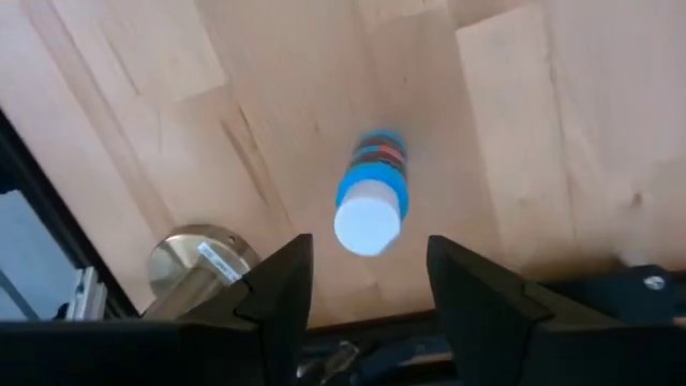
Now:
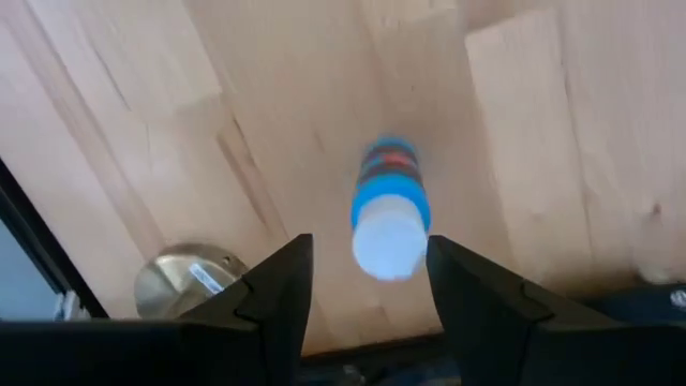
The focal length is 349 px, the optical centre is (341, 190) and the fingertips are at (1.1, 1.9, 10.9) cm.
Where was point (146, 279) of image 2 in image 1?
[158, 257]
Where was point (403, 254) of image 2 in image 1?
[379, 234]
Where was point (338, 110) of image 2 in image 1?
[333, 100]
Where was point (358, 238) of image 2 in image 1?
[340, 216]
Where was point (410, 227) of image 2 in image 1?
[386, 209]
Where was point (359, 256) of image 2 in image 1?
[338, 233]
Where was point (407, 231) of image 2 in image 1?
[384, 212]
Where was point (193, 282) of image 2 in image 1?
[201, 259]
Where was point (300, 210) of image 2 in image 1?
[300, 192]
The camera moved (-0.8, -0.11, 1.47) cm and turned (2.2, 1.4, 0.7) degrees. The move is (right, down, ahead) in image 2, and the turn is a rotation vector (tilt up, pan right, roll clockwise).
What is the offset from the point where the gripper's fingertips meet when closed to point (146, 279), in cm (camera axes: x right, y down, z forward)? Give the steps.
Match in image 1: (158, 257)
Lens distortion: small
Corrected for the turn = (158, 257) rotated by (-2.2, -1.4, -0.7) degrees = (146, 274)
Disparity in y = 274 - 279 = -5 px, too small to triangulate
Depth by eye ≈ 25.7 cm
Right of the camera = (x - centre x) · depth / focal length = (146 - 341) · 25.7 / 349 = -14.4 cm
Down from the camera = (y - centre y) · depth / focal length = (279 - 190) · 25.7 / 349 = 6.6 cm
From the fingertips = (right, down, depth) - fingertips = (-14.4, 6.6, 25.7) - (1.1, 1.9, 10.9) = (-15.5, 4.7, 14.8) cm
Between the fingers? no
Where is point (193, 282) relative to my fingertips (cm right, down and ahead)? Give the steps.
Match in image 1: (201, 259)
Lens distortion: small
Corrected for the turn = (201, 259) rotated by (-2.2, -1.4, -0.7) degrees = (191, 276)
Disparity in y = 276 - 282 = -6 px, too small to triangulate
Depth by eye ≈ 25.0 cm
Right of the camera = (x - centre x) · depth / focal length = (193 - 341) · 25.0 / 349 = -10.6 cm
Down from the camera = (y - centre y) · depth / focal length = (282 - 190) · 25.0 / 349 = 6.6 cm
From the fingertips = (right, down, depth) - fingertips = (-10.6, 6.6, 25.0) - (1.1, 1.9, 10.9) = (-11.7, 4.7, 14.1) cm
Between the fingers? no
